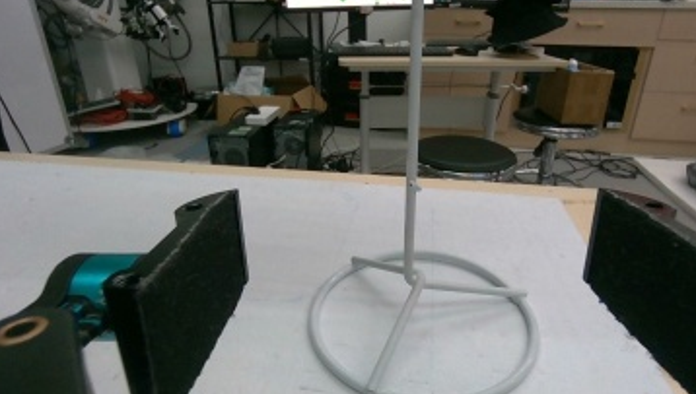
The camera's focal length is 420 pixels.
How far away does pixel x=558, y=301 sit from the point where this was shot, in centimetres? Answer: 26.4
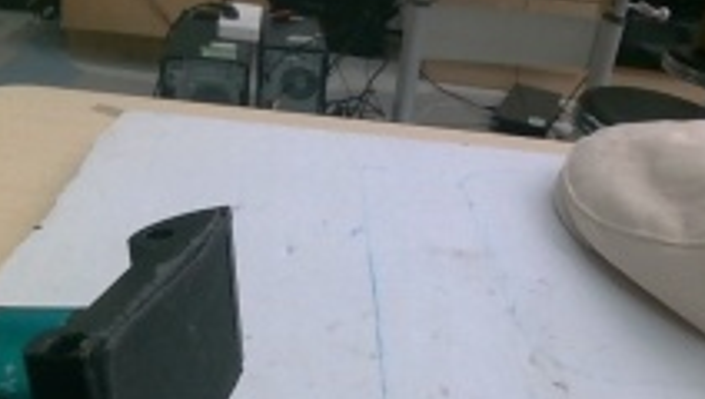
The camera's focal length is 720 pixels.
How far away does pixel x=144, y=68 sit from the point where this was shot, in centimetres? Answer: 234.8
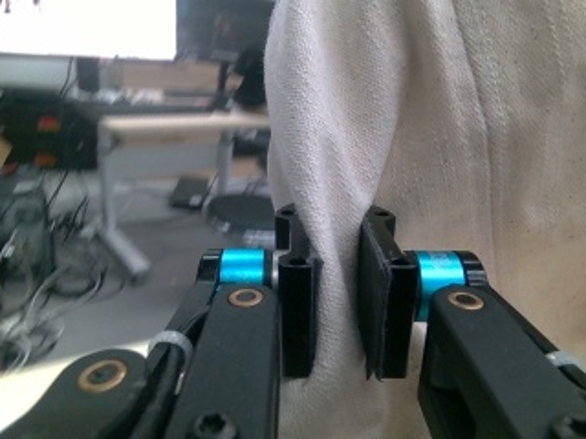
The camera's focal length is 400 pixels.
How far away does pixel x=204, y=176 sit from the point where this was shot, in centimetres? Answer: 251.4
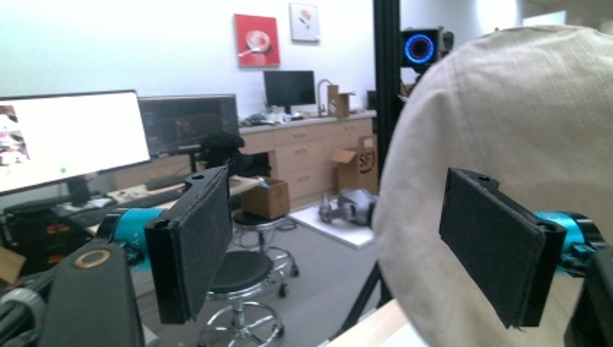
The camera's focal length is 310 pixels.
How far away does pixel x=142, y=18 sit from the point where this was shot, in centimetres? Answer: 257.6
